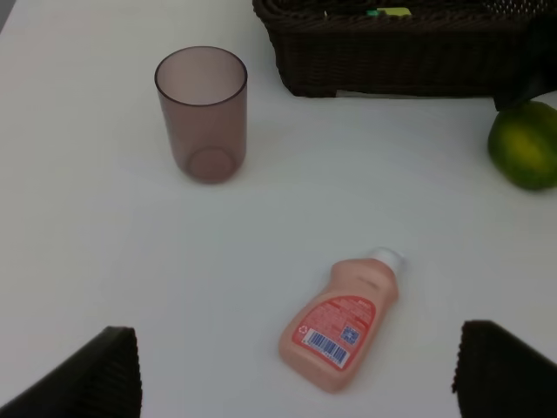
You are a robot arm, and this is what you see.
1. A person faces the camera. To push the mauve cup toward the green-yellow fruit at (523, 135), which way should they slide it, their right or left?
Left.
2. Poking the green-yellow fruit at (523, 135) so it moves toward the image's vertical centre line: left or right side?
Right.
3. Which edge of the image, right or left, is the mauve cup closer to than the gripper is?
Left.
